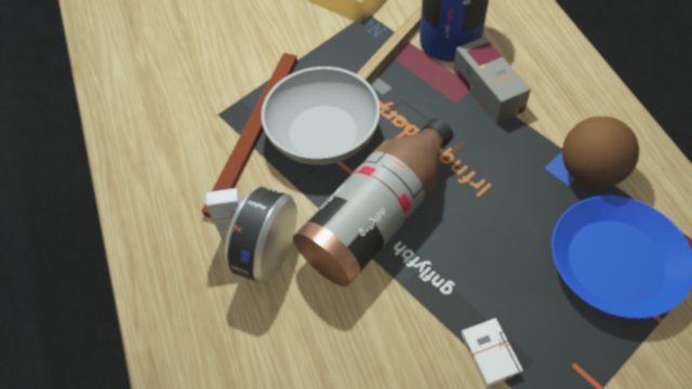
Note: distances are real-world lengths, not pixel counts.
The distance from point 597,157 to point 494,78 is 15cm.
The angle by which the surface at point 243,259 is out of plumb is 28°.
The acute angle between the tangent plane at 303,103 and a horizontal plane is 42°.
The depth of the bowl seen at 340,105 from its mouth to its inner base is 4cm.
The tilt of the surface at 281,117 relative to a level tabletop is 47°.
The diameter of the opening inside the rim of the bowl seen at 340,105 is 12cm.
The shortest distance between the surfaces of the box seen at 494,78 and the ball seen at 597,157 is 6cm.
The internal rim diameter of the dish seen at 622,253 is 12cm.
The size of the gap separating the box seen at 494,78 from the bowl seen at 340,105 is 11cm.
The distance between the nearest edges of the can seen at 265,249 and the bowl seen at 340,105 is 5cm.
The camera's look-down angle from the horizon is 57°.
